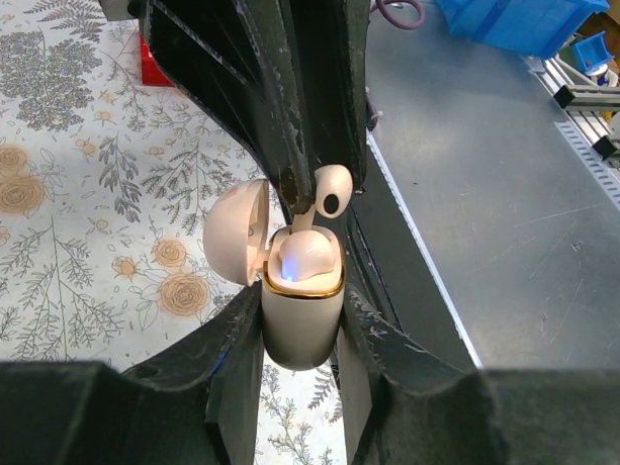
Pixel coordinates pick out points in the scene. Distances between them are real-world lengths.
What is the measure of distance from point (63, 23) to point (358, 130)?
520 millimetres

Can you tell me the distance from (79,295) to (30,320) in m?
0.04

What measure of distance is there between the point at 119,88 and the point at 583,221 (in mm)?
587

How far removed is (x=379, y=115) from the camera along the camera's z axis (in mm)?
562

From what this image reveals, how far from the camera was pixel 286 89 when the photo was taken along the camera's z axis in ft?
0.40

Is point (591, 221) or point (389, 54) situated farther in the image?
point (389, 54)

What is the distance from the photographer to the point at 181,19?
0.14m

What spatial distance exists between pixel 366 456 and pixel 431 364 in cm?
2.0

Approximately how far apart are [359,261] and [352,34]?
1.048ft

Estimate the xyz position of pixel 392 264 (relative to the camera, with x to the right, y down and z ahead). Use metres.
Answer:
(0.083, 0.032, 0.439)

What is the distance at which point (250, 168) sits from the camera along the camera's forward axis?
0.46 meters

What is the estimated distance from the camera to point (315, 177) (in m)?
0.14

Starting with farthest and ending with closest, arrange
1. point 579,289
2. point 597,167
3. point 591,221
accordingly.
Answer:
point 597,167, point 591,221, point 579,289

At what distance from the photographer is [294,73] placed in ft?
0.40

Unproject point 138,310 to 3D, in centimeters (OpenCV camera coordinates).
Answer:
(-13.9, 6.3, 34.8)

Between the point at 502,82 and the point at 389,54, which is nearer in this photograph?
the point at 389,54

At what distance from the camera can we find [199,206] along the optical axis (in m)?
0.42

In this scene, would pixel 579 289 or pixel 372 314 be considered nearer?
pixel 372 314

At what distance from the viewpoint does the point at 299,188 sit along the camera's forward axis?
0.13 metres

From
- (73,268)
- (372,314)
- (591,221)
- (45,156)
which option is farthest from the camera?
(591,221)

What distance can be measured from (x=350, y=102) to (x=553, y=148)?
0.62 meters

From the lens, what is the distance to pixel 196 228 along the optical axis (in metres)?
0.40

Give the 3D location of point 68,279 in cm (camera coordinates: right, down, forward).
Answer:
(-19.5, 3.8, 34.6)
